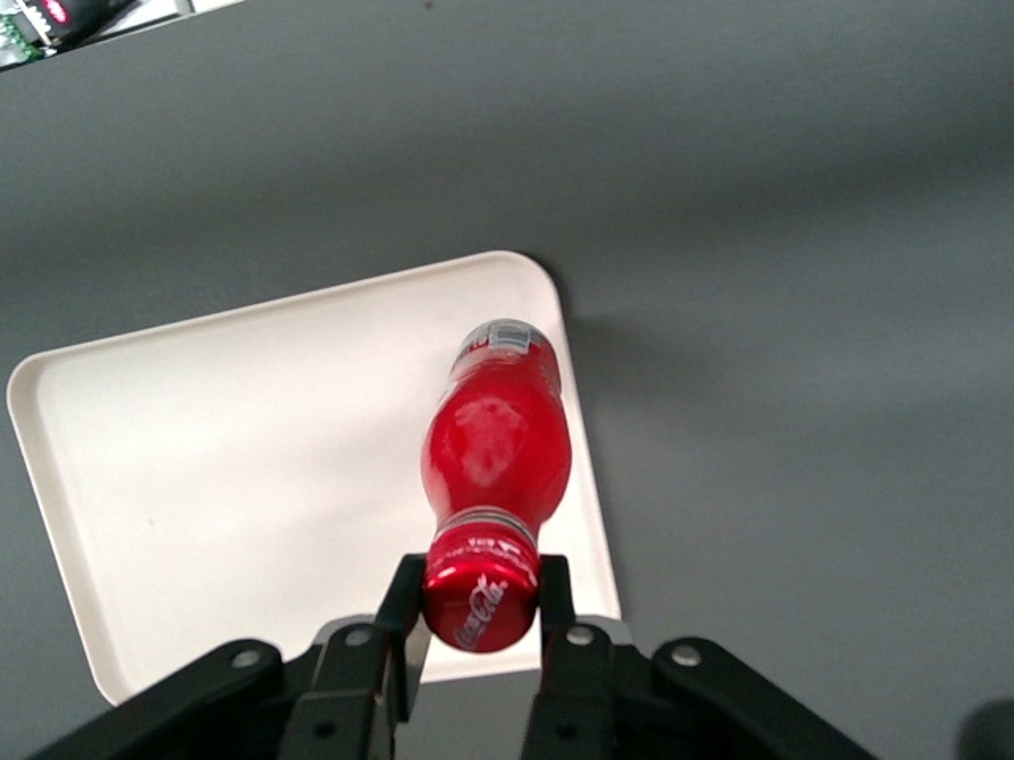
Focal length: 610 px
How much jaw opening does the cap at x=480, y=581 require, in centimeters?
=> Width-wise, the cap at x=480, y=581 comes in at 2.6 cm.
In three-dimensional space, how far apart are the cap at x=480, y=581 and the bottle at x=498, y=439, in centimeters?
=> Measured in 3D, the distance from the cap at x=480, y=581 to the bottle at x=498, y=439 is 5.6 cm.
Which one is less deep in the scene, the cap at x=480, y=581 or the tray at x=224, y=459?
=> The nearer to the camera, of the cap at x=480, y=581 and the tray at x=224, y=459, is the cap.
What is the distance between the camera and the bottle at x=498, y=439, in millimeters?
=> The estimated depth of the bottle at x=498, y=439 from the camera is 183 mm.
